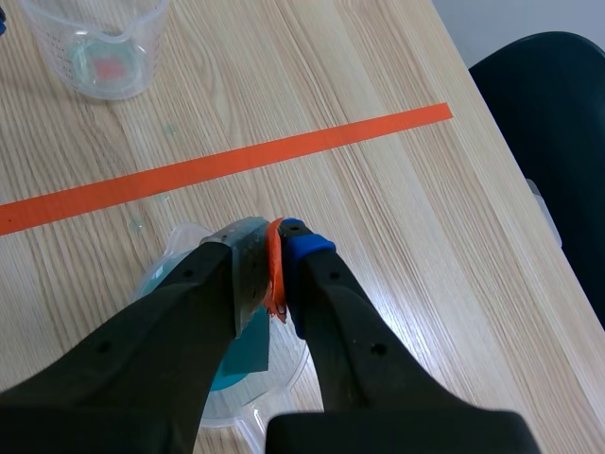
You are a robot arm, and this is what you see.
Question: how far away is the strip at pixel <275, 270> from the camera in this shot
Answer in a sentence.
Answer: The strip at pixel <275, 270> appears at a camera distance of 10.9 cm.

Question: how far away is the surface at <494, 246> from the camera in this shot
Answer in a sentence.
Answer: The surface at <494, 246> appears at a camera distance of 39.7 cm.

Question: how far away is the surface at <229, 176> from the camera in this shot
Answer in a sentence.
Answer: The surface at <229, 176> appears at a camera distance of 30.6 cm.

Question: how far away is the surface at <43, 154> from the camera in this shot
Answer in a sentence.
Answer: The surface at <43, 154> appears at a camera distance of 25.9 cm.

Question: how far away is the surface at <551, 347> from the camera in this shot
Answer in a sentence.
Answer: The surface at <551, 347> appears at a camera distance of 39.0 cm.

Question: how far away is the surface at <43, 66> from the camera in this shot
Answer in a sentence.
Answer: The surface at <43, 66> appears at a camera distance of 27.4 cm.

